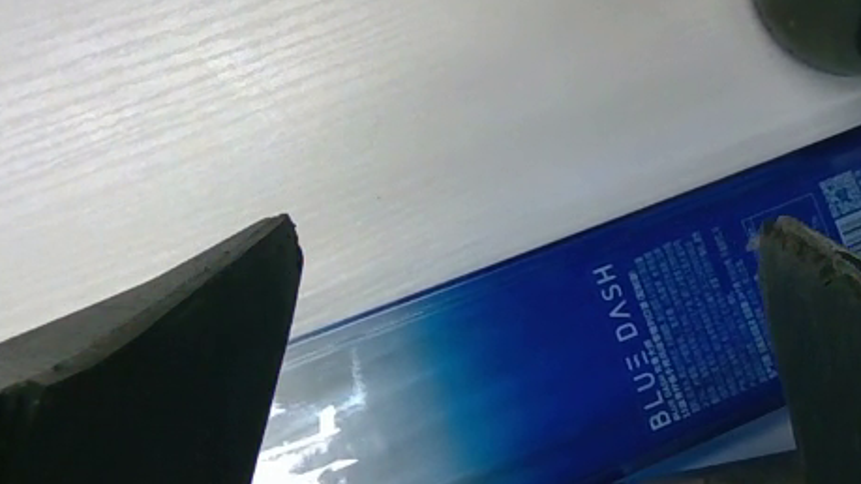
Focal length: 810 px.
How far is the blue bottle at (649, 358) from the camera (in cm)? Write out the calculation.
True size: about 5.9 cm
Edge pixels: (599, 226), (684, 450)
Apparent size = sqrt((684 - 599)^2 + (450 - 226)^2) = 240 px
Distance from the camera = focal length * true size / apparent size = 810 * 5.9 / 240 = 19.9 cm
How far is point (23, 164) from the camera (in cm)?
24.2
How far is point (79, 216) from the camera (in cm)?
24.2
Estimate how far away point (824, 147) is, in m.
0.219
